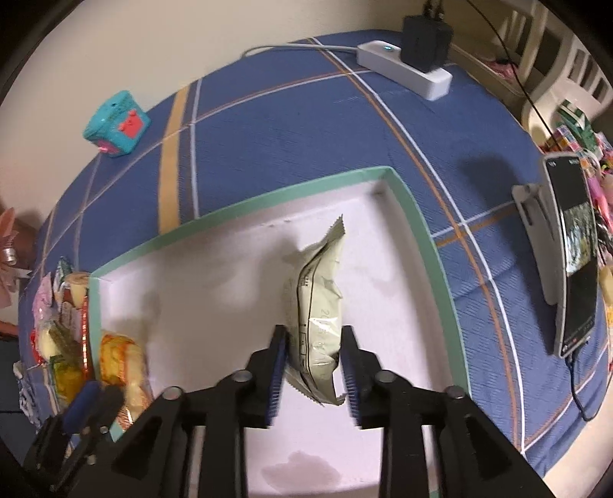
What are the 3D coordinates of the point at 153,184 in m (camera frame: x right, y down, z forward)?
(-0.173, -0.094, 0.204)

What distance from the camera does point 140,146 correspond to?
236 millimetres

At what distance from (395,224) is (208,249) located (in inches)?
5.52

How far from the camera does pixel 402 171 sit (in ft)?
0.543

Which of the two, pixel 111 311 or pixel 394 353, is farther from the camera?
pixel 111 311

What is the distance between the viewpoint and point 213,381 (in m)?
0.148

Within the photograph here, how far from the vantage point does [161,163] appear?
21.0 cm

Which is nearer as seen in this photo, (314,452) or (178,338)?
(314,452)

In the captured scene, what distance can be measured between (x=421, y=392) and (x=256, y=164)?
0.652 ft

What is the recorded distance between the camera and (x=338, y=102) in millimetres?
194

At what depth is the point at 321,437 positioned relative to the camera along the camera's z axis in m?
0.128

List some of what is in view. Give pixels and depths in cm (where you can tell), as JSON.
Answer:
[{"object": "stand", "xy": [575, 261]}, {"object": "pale beige packet", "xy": [314, 307], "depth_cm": 9.6}]

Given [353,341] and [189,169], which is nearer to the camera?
[353,341]

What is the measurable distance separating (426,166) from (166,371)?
0.273 metres

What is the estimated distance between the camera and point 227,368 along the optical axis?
5.88 inches

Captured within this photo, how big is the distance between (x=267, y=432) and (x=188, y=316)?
104mm

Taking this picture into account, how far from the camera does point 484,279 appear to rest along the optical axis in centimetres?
13.7

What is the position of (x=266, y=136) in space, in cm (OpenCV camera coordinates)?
(-4.1, -12.4, 19.2)
